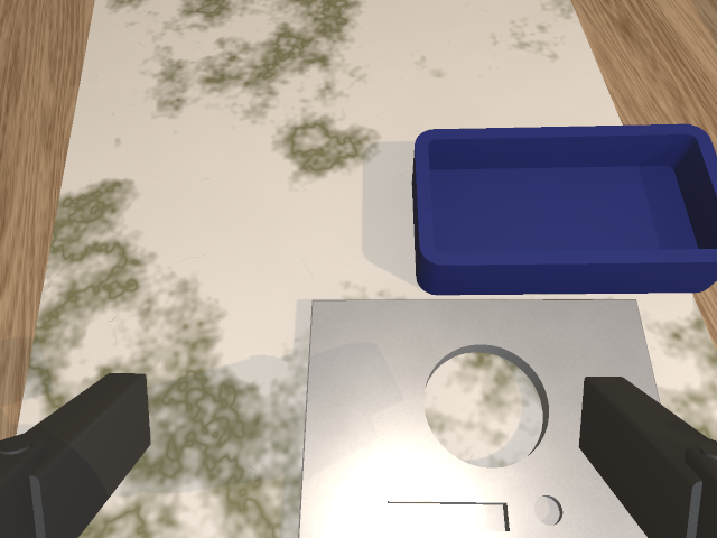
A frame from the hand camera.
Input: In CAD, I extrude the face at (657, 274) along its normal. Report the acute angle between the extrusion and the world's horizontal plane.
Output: about 0 deg
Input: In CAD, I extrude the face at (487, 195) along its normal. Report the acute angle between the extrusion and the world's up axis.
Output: about 0 deg
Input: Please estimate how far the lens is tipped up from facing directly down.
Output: about 28 deg
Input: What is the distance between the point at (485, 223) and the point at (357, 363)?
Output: about 78 millimetres
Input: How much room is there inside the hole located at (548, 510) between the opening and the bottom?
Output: about 4 millimetres
